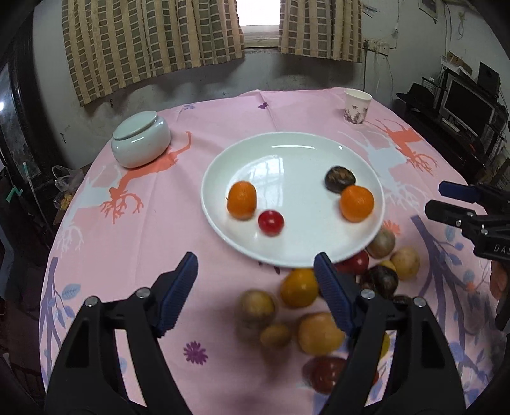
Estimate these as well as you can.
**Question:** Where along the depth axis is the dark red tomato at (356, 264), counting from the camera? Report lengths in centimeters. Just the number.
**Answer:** 18.4

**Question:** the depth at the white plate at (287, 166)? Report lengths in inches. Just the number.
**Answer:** 12.4

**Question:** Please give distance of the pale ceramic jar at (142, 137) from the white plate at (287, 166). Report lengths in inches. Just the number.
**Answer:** 10.9

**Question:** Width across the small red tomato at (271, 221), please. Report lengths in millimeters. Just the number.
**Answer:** 30

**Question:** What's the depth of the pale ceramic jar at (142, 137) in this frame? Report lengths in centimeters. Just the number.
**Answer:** 31.8

